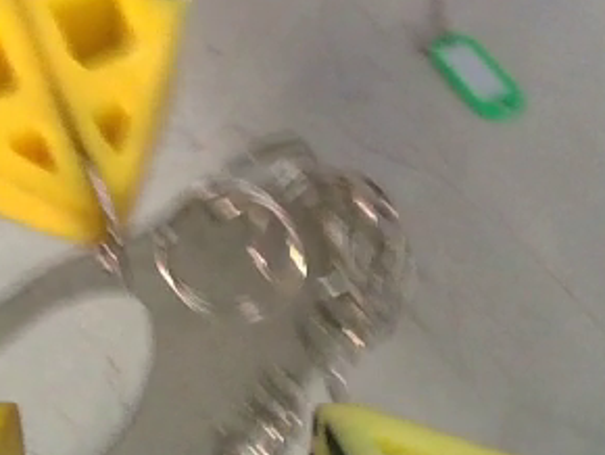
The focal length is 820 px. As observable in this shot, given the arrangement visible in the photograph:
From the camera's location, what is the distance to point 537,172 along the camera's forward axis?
33.9 centimetres

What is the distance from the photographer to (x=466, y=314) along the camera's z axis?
30.8 cm

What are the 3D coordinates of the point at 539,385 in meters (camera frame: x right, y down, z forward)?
(0.077, 0.051, 0.296)

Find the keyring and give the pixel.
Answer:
(238,251)

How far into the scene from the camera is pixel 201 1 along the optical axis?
0.384m

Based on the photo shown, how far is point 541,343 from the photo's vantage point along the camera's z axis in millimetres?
304

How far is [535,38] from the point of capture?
375mm

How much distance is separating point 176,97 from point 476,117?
126 millimetres

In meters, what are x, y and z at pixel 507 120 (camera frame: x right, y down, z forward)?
(0.082, -0.045, 0.351)

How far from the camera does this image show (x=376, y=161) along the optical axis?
339 mm

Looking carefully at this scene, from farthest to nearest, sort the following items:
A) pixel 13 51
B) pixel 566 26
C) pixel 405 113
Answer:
pixel 566 26 → pixel 405 113 → pixel 13 51

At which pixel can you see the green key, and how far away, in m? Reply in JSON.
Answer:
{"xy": [474, 76], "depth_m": 0.360}

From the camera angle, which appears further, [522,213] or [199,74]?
[199,74]

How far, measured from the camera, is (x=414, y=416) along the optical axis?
289 mm

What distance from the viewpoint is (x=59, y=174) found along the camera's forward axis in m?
0.114

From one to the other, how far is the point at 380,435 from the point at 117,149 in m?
0.057

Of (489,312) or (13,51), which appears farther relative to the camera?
(489,312)

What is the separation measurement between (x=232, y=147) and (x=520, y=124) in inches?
4.61

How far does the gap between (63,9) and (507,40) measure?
0.957ft
